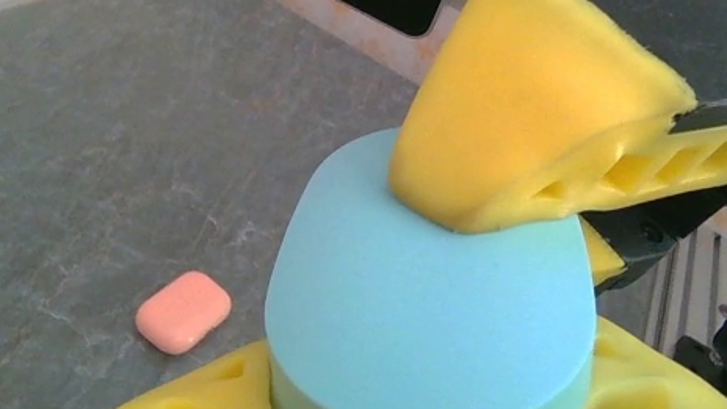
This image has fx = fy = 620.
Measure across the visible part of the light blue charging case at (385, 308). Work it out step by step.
Real span ~ 3.9 cm
Edge pixels: (278, 256), (584, 405)
Apparent span = sqrt((584 - 278)**2 + (405 - 256)**2) = 340 px
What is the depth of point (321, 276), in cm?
7.3
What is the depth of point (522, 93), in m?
0.08
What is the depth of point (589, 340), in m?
0.07
